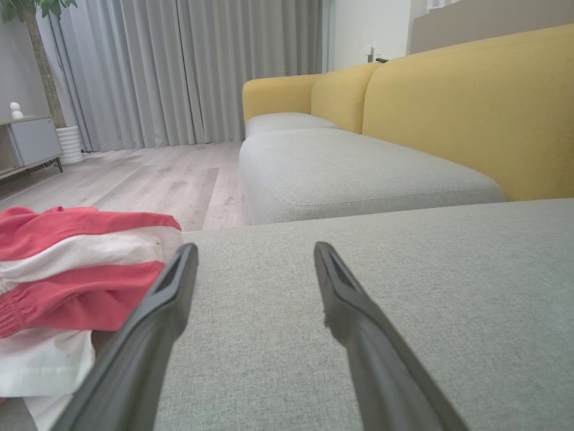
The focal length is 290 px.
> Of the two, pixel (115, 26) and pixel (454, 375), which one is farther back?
pixel (115, 26)
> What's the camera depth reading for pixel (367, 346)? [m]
0.07
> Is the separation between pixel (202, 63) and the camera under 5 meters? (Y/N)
Y
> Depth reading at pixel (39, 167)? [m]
2.55
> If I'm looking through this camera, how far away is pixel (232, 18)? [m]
3.18
